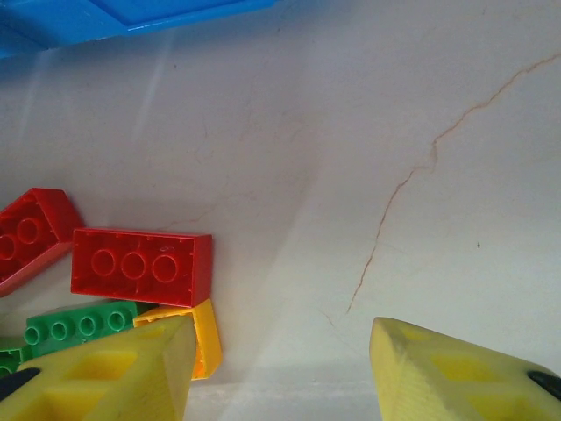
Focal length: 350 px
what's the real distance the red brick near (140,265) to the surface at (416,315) 129 millimetres
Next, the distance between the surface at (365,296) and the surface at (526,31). 135 millimetres
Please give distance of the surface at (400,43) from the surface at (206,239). 128 millimetres
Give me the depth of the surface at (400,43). 157 millimetres
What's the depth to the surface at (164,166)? 179 millimetres
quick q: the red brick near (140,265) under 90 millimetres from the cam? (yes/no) no
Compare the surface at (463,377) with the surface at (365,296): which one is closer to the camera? the surface at (463,377)
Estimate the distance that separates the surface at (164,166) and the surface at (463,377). 157 millimetres
